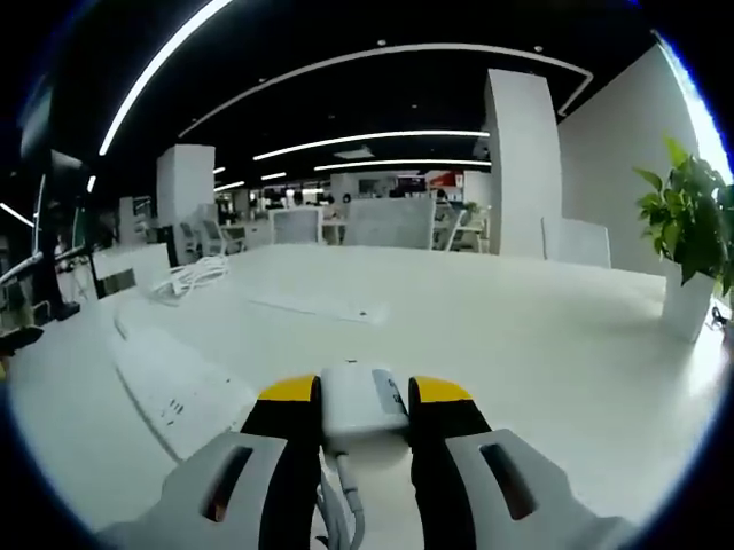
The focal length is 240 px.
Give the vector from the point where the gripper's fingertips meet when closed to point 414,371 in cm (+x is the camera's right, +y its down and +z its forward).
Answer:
(3.7, 4.3, 9.7)

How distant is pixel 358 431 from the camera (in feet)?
0.25

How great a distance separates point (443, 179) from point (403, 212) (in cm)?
357.2

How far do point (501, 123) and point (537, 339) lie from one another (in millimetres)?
2741

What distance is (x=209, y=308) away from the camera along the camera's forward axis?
368 millimetres

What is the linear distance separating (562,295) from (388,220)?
858mm

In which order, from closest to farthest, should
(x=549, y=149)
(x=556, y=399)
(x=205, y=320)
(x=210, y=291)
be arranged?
(x=556, y=399), (x=205, y=320), (x=210, y=291), (x=549, y=149)

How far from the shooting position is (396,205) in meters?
1.11

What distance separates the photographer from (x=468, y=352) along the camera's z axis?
0.816 ft

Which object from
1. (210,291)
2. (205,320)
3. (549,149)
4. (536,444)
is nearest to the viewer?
(536,444)

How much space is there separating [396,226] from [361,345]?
902 millimetres

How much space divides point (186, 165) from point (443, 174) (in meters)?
4.68

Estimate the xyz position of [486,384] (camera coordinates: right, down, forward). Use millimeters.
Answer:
(115, 106, 193)

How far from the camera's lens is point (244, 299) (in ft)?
1.35

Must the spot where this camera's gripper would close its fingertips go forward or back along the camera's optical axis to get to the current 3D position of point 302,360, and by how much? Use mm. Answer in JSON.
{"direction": "forward", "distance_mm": 117}

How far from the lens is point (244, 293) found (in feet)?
1.46

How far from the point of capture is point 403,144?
4.04m

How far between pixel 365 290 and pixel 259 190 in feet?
16.47

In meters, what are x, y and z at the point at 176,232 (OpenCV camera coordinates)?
(-3.262, -0.712, 3.190)

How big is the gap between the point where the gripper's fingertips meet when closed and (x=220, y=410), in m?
0.15

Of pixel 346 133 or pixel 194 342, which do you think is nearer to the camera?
pixel 194 342

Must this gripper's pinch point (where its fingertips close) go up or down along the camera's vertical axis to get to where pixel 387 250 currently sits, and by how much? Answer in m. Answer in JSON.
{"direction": "up", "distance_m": 0.138}

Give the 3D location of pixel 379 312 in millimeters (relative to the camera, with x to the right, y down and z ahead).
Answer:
(20, 59, 364)

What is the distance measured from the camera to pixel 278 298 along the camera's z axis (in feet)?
1.38

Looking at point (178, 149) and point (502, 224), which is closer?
point (502, 224)

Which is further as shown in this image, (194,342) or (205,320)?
(205,320)

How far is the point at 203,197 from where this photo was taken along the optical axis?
137.73 inches
